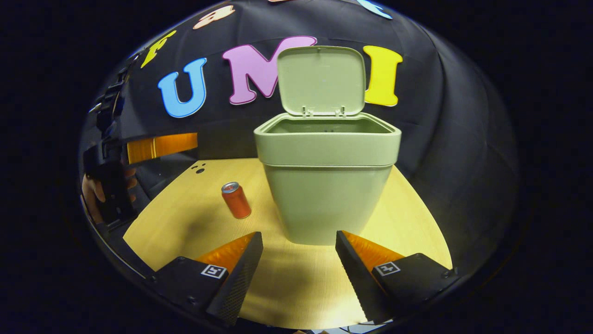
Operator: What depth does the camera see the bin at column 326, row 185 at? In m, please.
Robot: 0.191
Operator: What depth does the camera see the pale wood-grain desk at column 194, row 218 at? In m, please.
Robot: 0.411
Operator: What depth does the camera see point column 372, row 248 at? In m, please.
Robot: 0.095
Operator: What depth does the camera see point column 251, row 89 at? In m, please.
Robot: 0.459
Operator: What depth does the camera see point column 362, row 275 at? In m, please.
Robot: 0.065
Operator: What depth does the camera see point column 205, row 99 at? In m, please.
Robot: 0.478
